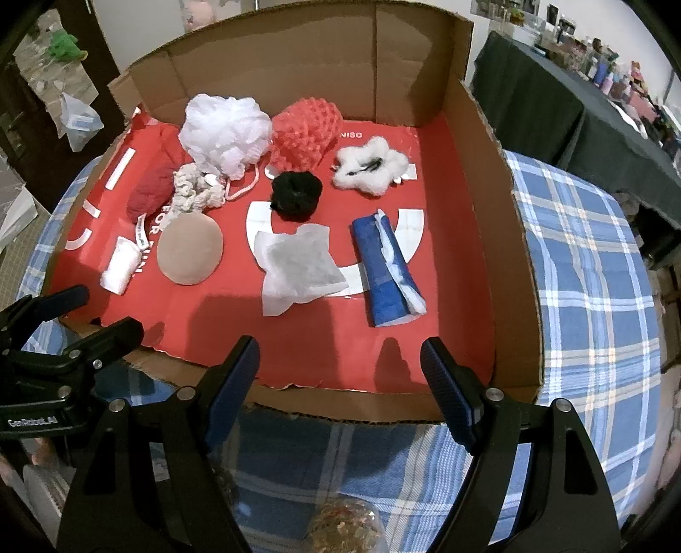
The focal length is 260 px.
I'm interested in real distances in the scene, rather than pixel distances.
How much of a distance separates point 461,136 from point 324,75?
14.0 cm

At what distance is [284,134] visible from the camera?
7.18 inches

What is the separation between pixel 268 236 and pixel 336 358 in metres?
0.096

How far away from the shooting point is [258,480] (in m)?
0.118

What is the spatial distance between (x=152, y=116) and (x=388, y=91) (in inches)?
11.31

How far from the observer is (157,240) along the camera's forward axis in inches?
7.87

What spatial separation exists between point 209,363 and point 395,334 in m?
0.119

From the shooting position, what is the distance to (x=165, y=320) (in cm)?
16.4

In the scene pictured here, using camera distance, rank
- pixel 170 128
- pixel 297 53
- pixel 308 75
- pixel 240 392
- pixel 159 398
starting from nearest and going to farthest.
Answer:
pixel 240 392 → pixel 159 398 → pixel 297 53 → pixel 308 75 → pixel 170 128

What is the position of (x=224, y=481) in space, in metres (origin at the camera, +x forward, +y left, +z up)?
(0.117, 0.073, -0.135)

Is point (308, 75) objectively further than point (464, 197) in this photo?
Yes

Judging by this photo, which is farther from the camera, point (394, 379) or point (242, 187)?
point (242, 187)

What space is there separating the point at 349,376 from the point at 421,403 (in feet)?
0.148

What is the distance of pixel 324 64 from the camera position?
18.9 centimetres

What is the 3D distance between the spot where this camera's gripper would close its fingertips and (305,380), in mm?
36

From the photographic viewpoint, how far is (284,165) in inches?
8.04

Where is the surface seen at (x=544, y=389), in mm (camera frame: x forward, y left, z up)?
(127, -144, -82)

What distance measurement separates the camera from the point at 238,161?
0.194 metres

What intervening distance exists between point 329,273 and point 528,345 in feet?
0.385

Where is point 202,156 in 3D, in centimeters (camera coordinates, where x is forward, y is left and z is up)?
(18.6, 11.5, 9.8)

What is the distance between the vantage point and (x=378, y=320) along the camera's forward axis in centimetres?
14.9

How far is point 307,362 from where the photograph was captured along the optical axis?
0.487 feet

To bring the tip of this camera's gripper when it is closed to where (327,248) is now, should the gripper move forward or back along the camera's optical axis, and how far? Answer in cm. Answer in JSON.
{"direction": "forward", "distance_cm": 3.6}

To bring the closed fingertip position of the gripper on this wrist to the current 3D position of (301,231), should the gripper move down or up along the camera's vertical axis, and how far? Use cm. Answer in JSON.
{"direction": "up", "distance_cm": 6.4}

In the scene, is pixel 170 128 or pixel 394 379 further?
pixel 170 128

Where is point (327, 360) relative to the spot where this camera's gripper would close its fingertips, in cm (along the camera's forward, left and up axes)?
(1.9, 0.8, -1.6)

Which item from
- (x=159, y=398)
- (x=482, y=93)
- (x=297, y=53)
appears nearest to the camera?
(x=159, y=398)
